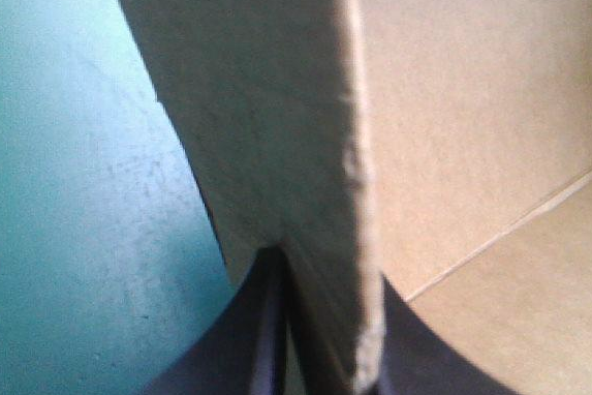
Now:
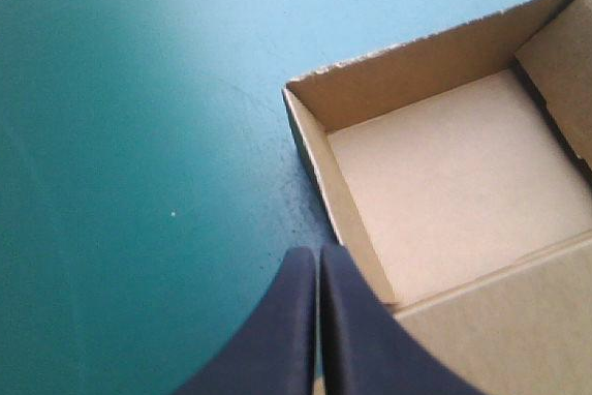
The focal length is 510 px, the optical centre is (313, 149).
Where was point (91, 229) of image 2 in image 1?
out of view
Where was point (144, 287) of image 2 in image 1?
out of view
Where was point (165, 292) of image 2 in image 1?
out of view
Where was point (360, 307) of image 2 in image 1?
on the gripper
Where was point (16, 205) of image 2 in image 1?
out of view
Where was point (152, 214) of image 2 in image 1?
out of view
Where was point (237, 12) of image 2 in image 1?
out of view
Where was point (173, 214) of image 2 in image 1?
out of view
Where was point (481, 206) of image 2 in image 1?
hidden
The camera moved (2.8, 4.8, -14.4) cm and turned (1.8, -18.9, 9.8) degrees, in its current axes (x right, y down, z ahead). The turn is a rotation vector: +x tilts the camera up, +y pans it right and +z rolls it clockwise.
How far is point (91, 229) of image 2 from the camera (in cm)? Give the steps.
Same point in image 1: out of view, so can't triangulate
Depth by eye ≈ 44.7 cm
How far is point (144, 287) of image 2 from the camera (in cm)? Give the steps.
Same point in image 1: out of view, so can't triangulate
Depth by eye ≈ 42.3 cm
